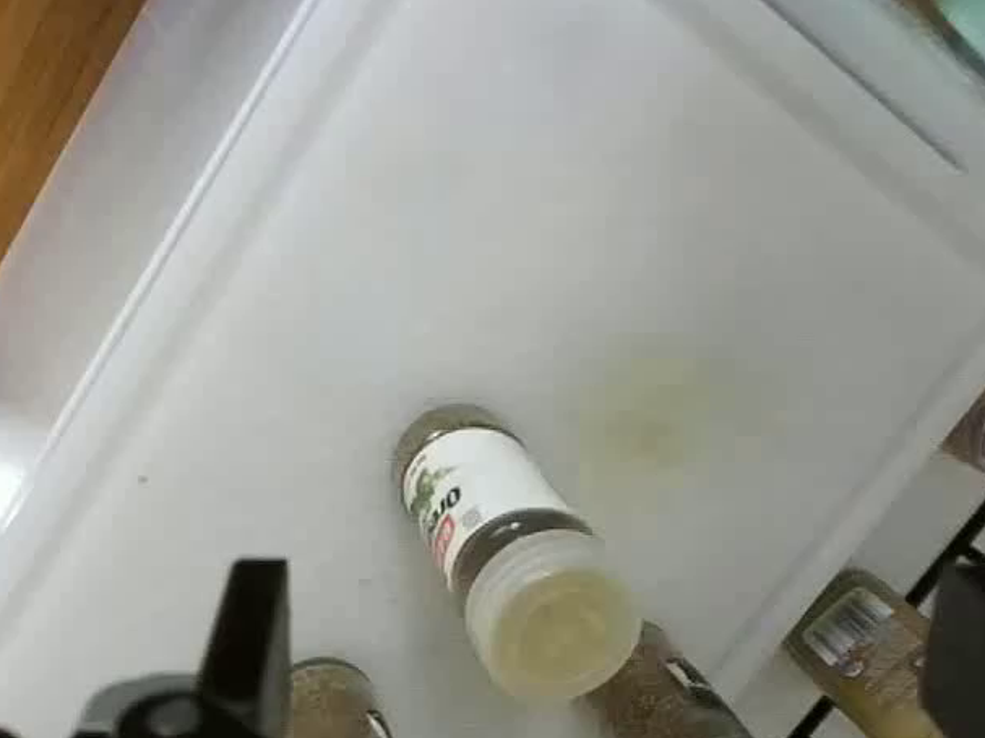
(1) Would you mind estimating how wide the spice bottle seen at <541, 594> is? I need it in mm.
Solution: About 41 mm, judging by the image.
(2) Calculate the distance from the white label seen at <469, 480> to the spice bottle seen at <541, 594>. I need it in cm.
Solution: 5.6 cm or so.
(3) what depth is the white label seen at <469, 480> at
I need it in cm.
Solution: 35.3 cm or so.
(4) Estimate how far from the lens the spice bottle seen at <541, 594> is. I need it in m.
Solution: About 0.308 m.
